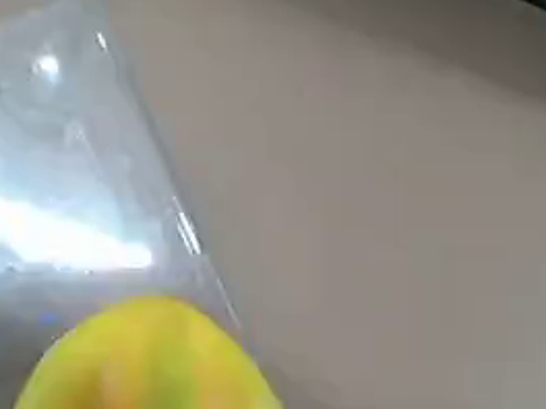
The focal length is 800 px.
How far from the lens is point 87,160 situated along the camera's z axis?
0.21m

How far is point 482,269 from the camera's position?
15.53 inches

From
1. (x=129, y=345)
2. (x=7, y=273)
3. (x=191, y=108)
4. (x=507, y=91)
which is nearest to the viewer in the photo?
(x=129, y=345)

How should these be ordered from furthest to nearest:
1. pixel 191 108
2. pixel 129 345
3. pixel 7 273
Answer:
pixel 191 108
pixel 7 273
pixel 129 345

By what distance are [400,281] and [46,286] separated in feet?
0.71

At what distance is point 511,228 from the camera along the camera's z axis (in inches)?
15.75

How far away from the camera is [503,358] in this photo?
0.39 metres

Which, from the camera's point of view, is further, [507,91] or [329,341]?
[507,91]

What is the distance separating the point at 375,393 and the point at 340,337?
32 mm

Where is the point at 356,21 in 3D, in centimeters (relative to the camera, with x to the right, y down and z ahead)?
(3.8, -8.4, 39.2)

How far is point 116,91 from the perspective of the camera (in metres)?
0.21

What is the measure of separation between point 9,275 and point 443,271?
9.40 inches

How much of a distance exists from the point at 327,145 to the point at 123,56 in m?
0.10

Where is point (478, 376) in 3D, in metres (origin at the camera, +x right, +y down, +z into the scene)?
(0.098, 0.083, 0.389)

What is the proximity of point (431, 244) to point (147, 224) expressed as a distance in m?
0.21

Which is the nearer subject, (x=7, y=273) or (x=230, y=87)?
(x=7, y=273)

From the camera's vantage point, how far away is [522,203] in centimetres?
40.2

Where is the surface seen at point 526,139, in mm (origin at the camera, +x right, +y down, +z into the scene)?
(120, -30, 406)

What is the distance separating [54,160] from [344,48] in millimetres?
209

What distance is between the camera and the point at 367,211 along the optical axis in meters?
0.38

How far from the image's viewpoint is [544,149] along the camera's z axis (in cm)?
40.8

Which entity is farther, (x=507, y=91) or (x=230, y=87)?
(x=507, y=91)

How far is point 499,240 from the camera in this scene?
0.40 metres
